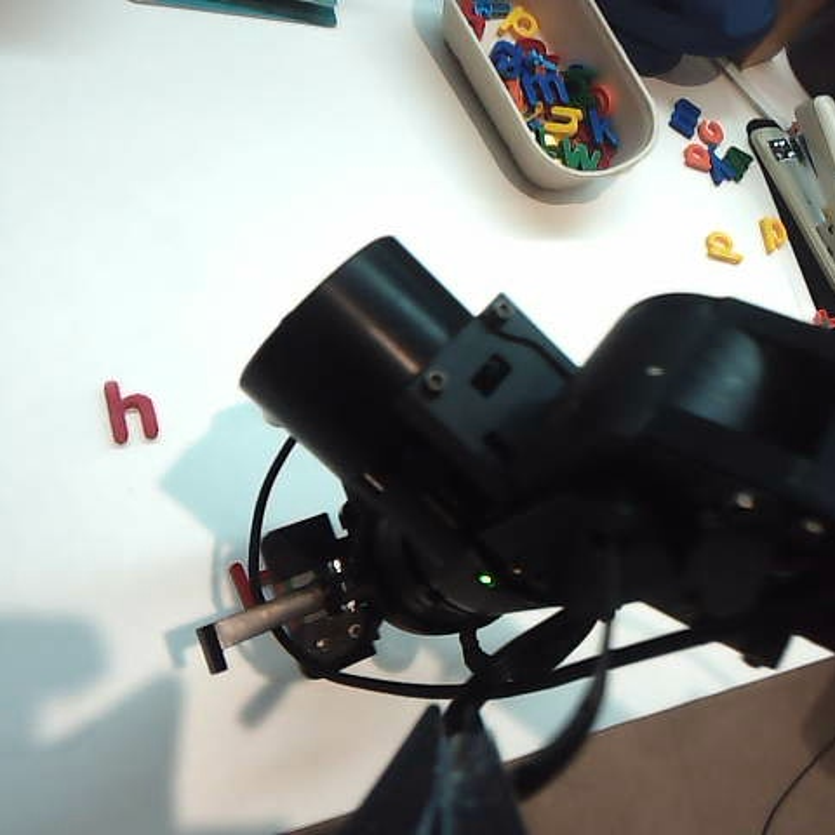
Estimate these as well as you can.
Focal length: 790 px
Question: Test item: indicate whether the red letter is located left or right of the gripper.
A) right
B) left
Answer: B)

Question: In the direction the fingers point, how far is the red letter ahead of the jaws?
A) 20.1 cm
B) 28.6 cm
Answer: B)

